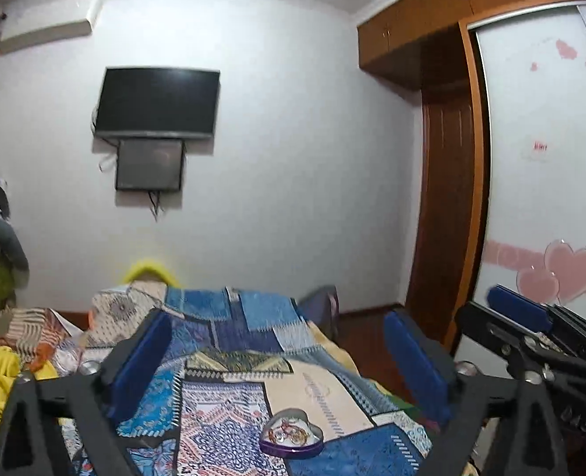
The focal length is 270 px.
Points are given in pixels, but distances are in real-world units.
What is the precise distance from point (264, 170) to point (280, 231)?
0.41m

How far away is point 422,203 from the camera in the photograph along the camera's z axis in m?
2.13

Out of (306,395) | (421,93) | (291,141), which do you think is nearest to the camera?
(306,395)

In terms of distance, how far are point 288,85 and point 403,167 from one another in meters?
1.18

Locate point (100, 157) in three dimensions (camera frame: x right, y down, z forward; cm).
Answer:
(-111.6, -47.3, 124.3)

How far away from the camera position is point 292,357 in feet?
2.46

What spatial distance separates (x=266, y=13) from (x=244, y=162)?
116.6cm

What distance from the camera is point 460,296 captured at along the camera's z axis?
112.6 centimetres

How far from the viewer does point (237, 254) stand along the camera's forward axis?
1691 mm

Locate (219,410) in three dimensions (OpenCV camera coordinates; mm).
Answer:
(-131, 317, 412)

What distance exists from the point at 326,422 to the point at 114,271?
1.51m

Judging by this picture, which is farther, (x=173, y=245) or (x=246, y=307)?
(x=173, y=245)

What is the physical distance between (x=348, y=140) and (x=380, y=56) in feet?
2.33

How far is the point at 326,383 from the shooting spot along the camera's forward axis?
52.6 cm

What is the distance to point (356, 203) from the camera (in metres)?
1.99

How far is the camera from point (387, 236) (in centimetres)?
218.2

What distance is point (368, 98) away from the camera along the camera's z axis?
1.89m

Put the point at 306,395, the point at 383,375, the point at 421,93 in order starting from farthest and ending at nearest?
1. the point at 421,93
2. the point at 383,375
3. the point at 306,395

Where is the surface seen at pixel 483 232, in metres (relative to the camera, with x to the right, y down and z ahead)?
(0.900, -0.022, 1.051)

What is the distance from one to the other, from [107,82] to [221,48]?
750mm

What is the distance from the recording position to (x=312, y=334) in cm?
89.6

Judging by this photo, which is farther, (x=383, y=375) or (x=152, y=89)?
(x=383, y=375)
